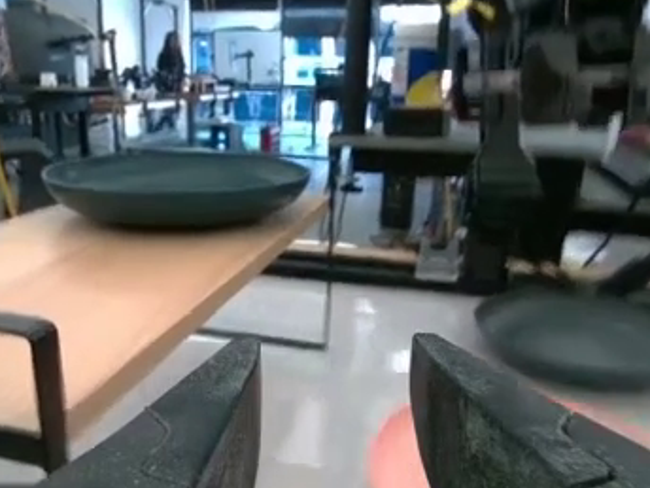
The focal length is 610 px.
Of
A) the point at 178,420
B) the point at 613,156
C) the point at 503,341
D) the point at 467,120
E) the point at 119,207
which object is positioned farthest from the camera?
the point at 613,156

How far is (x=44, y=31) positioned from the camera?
11.366 feet

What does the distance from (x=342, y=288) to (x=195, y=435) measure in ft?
2.214

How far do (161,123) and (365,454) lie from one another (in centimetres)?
439.8

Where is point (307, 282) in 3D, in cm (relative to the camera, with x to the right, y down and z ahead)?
(-2.4, 4.9, 76.0)

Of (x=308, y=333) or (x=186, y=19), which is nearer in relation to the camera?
(x=308, y=333)

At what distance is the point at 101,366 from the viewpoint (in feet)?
0.707

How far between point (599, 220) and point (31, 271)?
916 mm

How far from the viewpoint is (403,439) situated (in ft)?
1.341

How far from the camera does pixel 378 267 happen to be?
782 mm

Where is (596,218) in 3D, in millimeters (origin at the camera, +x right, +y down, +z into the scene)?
(430, -39, 1009)

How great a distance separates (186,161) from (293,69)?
4.101m

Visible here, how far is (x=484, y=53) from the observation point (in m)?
0.436

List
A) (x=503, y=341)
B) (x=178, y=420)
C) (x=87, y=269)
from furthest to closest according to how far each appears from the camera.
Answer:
(x=503, y=341)
(x=87, y=269)
(x=178, y=420)

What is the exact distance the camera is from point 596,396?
505 millimetres

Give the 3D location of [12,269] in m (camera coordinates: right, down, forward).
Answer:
(-0.167, 0.014, 0.313)

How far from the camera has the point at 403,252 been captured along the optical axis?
2.784 feet

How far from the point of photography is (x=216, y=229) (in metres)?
0.403

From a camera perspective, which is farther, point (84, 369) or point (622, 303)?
point (622, 303)

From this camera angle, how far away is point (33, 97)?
3380 millimetres

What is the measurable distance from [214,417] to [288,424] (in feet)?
1.283

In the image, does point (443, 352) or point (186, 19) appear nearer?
point (443, 352)

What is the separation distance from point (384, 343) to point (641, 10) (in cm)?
33.8
